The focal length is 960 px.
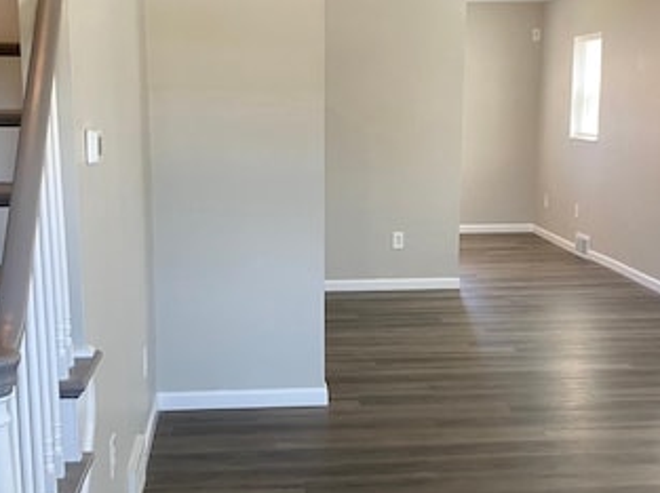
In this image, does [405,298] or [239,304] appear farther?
[405,298]

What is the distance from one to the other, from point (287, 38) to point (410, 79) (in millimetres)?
2961

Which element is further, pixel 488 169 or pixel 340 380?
pixel 488 169

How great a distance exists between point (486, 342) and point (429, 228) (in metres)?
1.70

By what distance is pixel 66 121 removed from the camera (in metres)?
2.34

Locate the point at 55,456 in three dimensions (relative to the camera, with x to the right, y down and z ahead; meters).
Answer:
(-0.62, 0.48, 2.16)

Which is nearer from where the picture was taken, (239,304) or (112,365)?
(112,365)

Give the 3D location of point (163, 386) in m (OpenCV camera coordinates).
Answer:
(-0.80, 0.68, 4.60)

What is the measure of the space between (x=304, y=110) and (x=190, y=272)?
0.92 meters

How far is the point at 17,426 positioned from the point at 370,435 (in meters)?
2.61

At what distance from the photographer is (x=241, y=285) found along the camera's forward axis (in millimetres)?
4565

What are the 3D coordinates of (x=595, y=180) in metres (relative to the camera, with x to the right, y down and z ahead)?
(2.36, -0.58, 8.57)

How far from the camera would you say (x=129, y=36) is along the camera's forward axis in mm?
3638

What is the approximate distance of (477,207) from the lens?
1033 cm

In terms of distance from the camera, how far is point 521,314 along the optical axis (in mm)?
6651

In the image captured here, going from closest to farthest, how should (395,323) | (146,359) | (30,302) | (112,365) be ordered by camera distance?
1. (30,302)
2. (112,365)
3. (146,359)
4. (395,323)

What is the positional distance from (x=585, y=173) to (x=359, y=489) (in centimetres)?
585

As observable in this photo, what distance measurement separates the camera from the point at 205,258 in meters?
4.53

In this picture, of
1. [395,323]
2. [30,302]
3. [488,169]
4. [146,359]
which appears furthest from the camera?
[488,169]

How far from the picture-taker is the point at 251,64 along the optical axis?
4.43m

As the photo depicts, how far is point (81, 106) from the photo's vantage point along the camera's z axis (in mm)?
2482

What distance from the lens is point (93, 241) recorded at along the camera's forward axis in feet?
8.66

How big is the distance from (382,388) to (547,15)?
6.10 m
